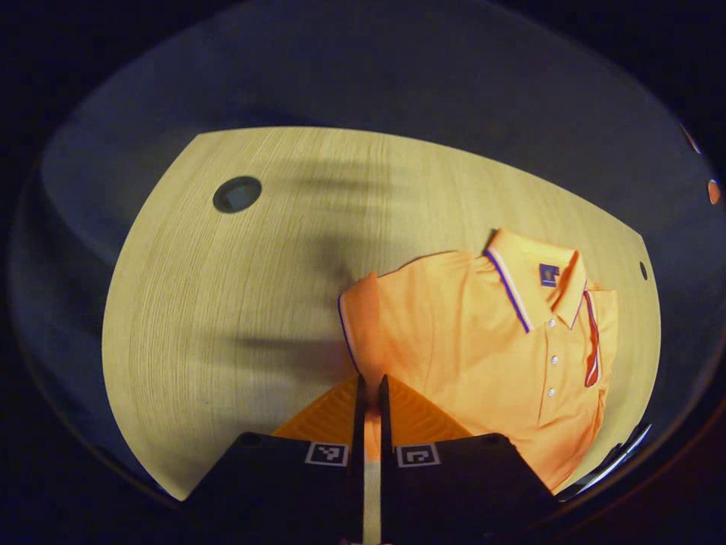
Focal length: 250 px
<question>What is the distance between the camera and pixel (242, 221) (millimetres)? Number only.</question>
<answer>219</answer>
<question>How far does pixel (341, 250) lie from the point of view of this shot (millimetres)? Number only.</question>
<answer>216</answer>
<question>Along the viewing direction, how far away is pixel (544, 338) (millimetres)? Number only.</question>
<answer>196</answer>
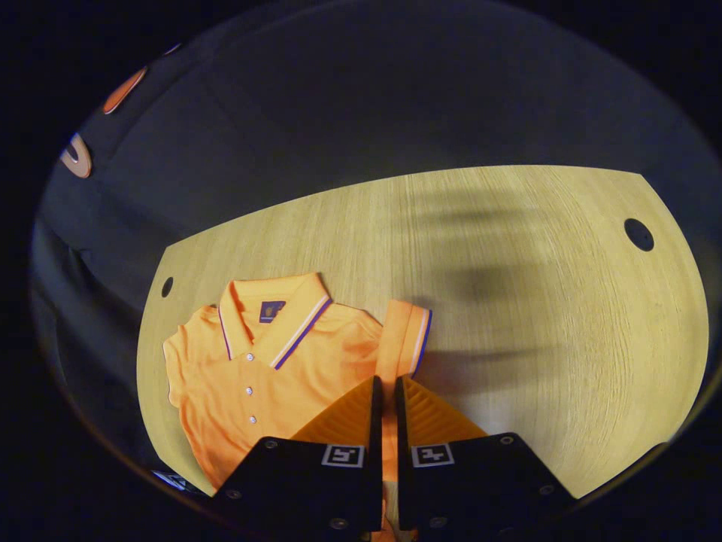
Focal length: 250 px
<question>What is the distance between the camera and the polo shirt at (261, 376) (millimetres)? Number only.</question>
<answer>225</answer>
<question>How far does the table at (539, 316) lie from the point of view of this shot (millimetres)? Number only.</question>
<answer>158</answer>
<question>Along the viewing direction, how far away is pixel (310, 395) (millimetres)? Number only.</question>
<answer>201</answer>
